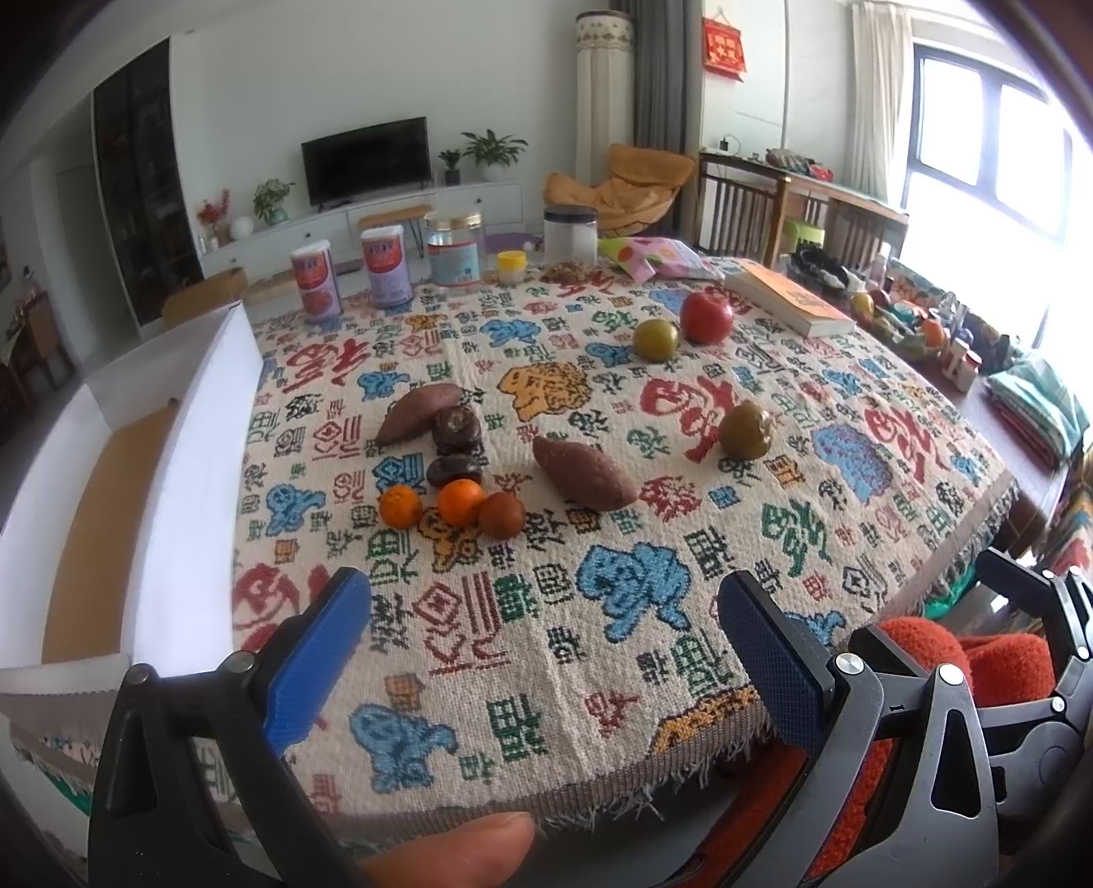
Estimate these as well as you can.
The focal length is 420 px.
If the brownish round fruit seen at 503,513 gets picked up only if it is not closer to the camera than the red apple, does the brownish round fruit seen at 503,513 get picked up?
no

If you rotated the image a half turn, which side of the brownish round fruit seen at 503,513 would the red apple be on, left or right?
left

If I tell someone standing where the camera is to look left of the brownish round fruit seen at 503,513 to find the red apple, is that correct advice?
no

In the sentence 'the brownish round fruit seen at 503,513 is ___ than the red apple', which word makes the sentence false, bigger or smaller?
bigger

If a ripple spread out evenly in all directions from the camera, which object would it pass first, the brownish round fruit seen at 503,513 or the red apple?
the brownish round fruit

